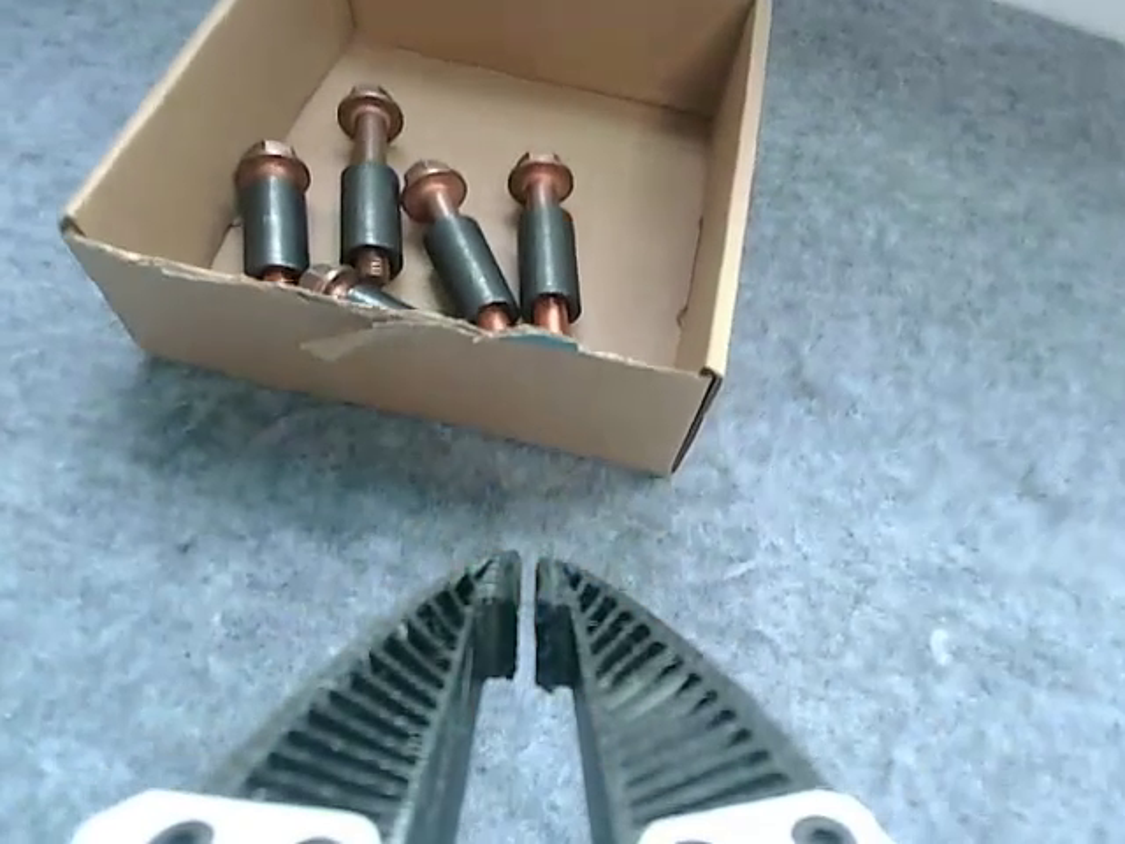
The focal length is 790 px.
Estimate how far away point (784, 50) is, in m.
0.319
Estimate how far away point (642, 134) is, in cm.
28.2
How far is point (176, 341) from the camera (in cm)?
20.7
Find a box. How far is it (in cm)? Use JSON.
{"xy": [638, 88], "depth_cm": 27.9}
